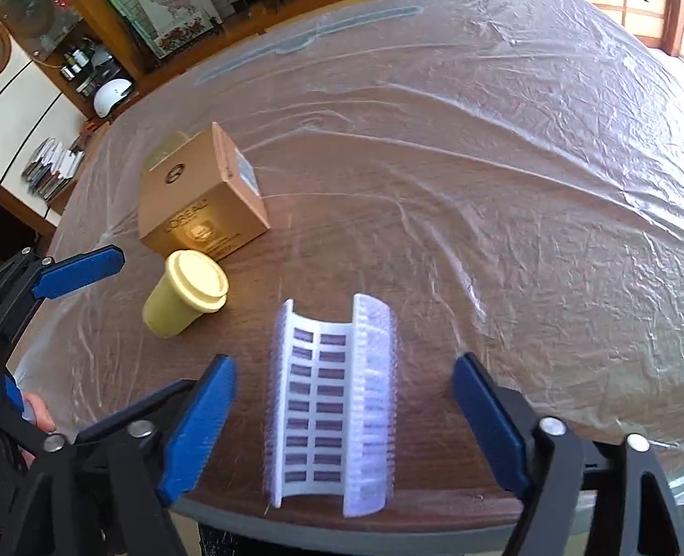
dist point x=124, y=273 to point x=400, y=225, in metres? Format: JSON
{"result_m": 0.193}
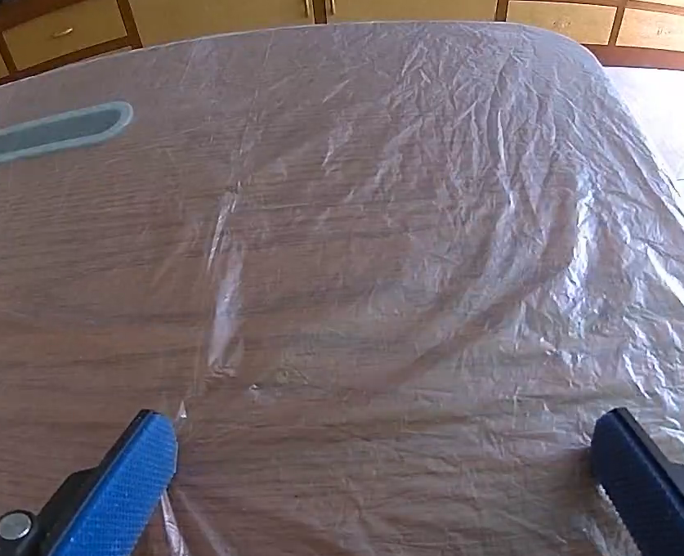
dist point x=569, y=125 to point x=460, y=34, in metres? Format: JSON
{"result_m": 0.079}
